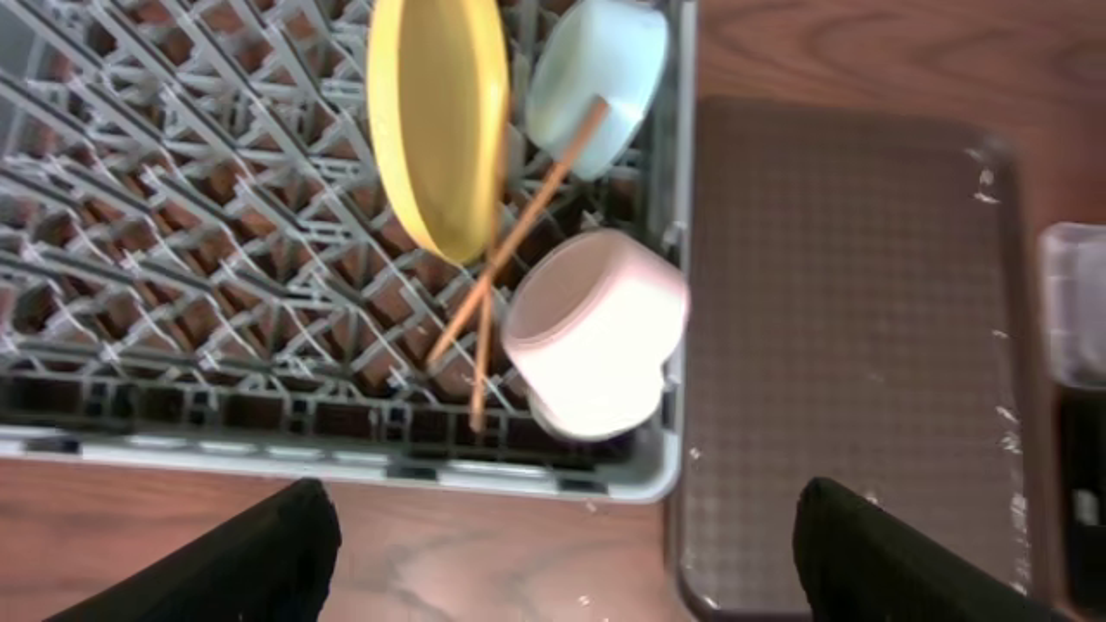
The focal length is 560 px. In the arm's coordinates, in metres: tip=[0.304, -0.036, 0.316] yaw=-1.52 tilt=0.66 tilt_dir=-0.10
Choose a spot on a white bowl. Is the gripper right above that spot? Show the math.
White bowl: pixel (595, 320)
Going straight down, the gripper lands at: (506, 445)
Error right in the picture ≈ 0.042 m
Error up in the picture ≈ 0.069 m
Picture right, in the arm's axes = (cos(yaw), sin(yaw)) = (cos(-1.52), sin(-1.52)) = (0.051, -0.999)
Picture up, in the arm's axes = (-sin(yaw), cos(yaw)) = (0.999, 0.051)
Move = error right * picture right + error up * picture up = 0.042 * (0.051, -0.999) + 0.069 * (0.999, 0.051) = (0.071, -0.038) m
New position = tip + move = (0.304, -0.036) + (0.071, -0.038) = (0.375, -0.074) m
Distance to move = sqrt(0.071^2 + (-0.038)^2) = 0.081 m
Lined up (within 0.02 m)? 0.081 >= 0.02, so no
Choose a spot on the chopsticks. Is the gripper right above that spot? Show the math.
Chopsticks: pixel (555, 175)
Going straight down, the gripper lands at: (506, 445)
Error right in the picture ≈ 0.023 m
Error up in the picture ≈ 0.162 m
Picture right, in the arm's axes = (cos(yaw), sin(yaw)) = (cos(-1.52), sin(-1.52)) = (0.051, -0.999)
Picture up, in the arm's axes = (-sin(yaw), cos(yaw)) = (0.999, 0.051)
Move = error right * picture right + error up * picture up = 0.023 * (0.051, -0.999) + 0.162 * (0.999, 0.051) = (0.163, -0.015) m
New position = tip + move = (0.304, -0.036) + (0.163, -0.015) = (0.467, -0.051) m
Distance to move = sqrt(0.163^2 + (-0.015)^2) = 0.164 m
Lined up (within 0.02 m)? 0.164 >= 0.02, so no
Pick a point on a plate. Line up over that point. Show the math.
Plate: pixel (438, 113)
Going straight down, the gripper lands at: (506, 445)
Error right in the picture ≈ -0.049 m
Error up in the picture ≈ 0.199 m
Picture right, in the arm's axes = (cos(yaw), sin(yaw)) = (cos(-1.52), sin(-1.52)) = (0.051, -0.999)
Picture up, in the arm's axes = (-sin(yaw), cos(yaw)) = (0.999, 0.051)
Move = error right * picture right + error up * picture up = -0.049 * (0.051, -0.999) + 0.199 * (0.999, 0.051) = (0.196, 0.059) m
New position = tip + move = (0.304, -0.036) + (0.196, 0.059) = (0.500, 0.023) m
Distance to move = sqrt(0.196^2 + 0.059^2) = 0.205 m
Lined up already (within 0.02 m)? 0.205 >= 0.02, so no
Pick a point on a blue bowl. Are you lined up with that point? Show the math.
Blue bowl: pixel (595, 78)
Going straight down, the gripper lands at: (506, 445)
Error right in the picture ≈ 0.043 m
Error up in the picture ≈ 0.213 m
Picture right, in the arm's axes = (cos(yaw), sin(yaw)) = (cos(-1.52), sin(-1.52)) = (0.051, -0.999)
Picture up, in the arm's axes = (-sin(yaw), cos(yaw)) = (0.999, 0.051)
Move = error right * picture right + error up * picture up = 0.043 * (0.051, -0.999) + 0.213 * (0.999, 0.051) = (0.215, -0.032) m
New position = tip + move = (0.304, -0.036) + (0.215, -0.032) = (0.519, -0.068) m
Distance to move = sqrt(0.215^2 + (-0.032)^2) = 0.217 m
Lined up (within 0.02 m)? 0.217 >= 0.02, so no
